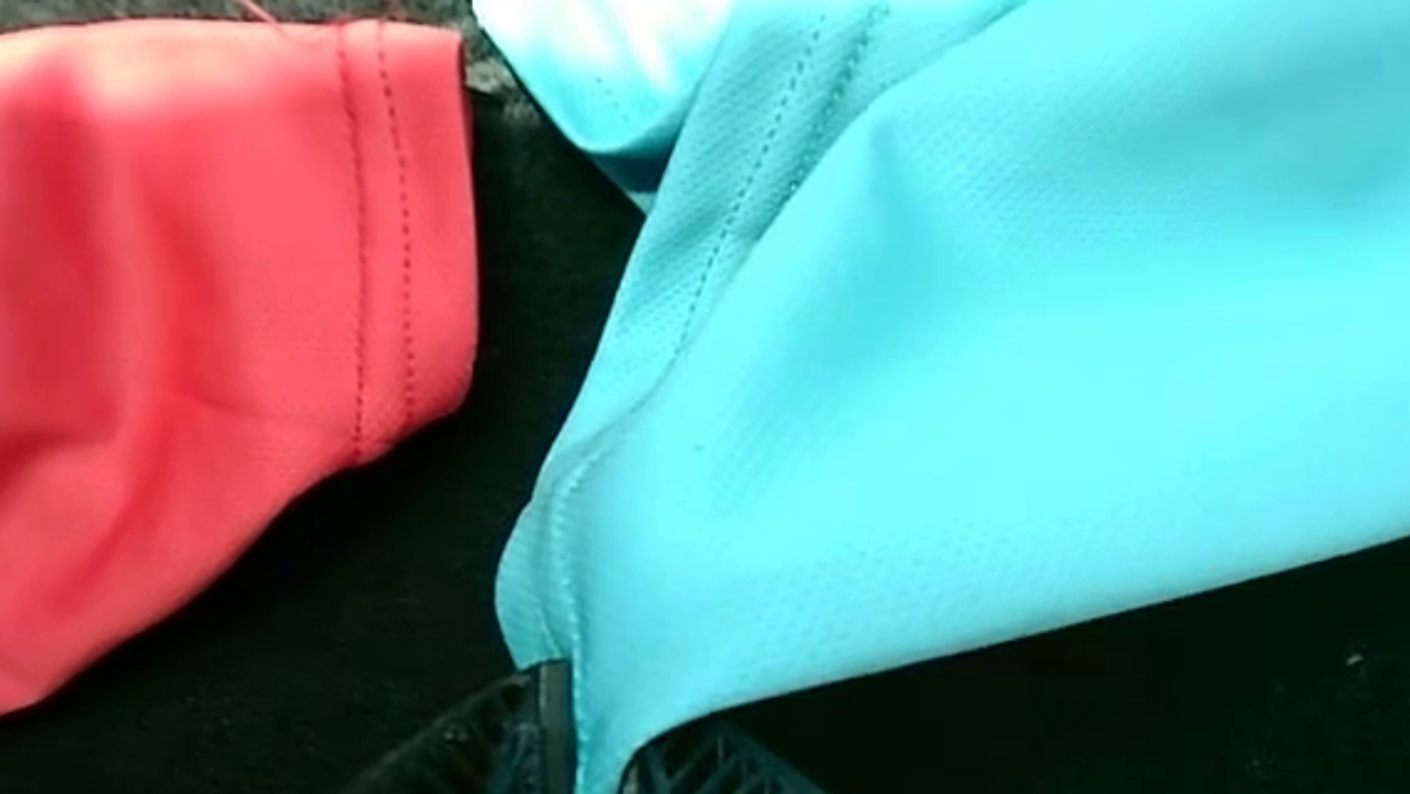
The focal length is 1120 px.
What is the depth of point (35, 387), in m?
0.17
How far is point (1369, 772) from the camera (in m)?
0.21
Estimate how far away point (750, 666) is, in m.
0.13
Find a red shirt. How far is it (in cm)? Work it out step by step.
Position in the image: (139, 340)
Edges: (197, 21), (197, 592)
Apparent size = 592 - 21 = 571 px
Actual size: about 8.8 cm
Depth = focal length * actual size / apparent size = 1120 * 8.8 / 571 = 17.3 cm
